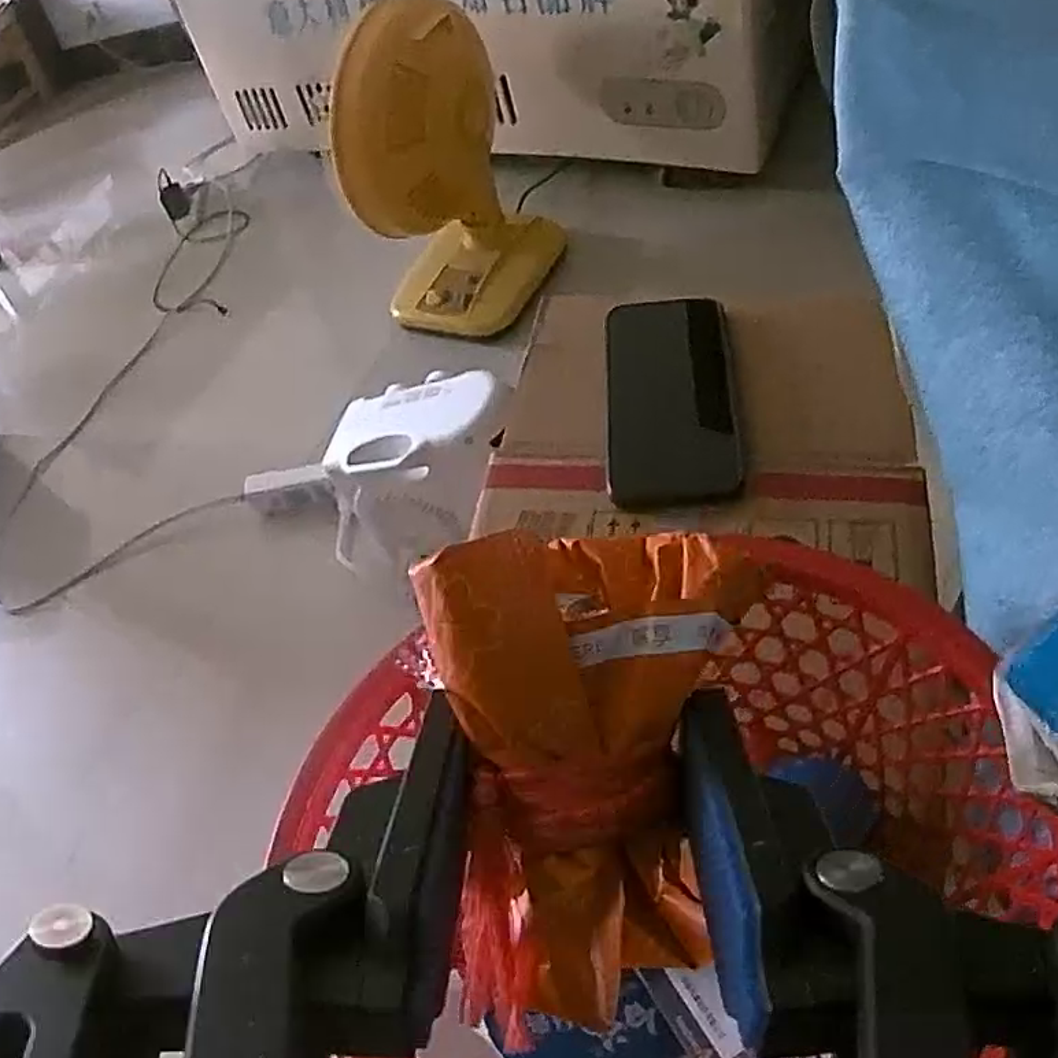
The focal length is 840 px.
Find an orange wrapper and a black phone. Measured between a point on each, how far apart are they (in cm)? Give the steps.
Orange wrapper: at (565, 648), depth ≈ 10.8 cm
Black phone: at (672, 389), depth ≈ 46.5 cm
Offset across the image ≈ 9.8 cm
Depth offset = 46.5 - 10.8 = 35.7 cm
Total distance = sqrt(offset across the image^2 + depth offset^2) = sqrt(9.8^2 + 35.7^2) = 37.0 cm
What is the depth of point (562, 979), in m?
0.100
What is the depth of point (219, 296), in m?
1.338
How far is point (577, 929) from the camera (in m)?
0.103
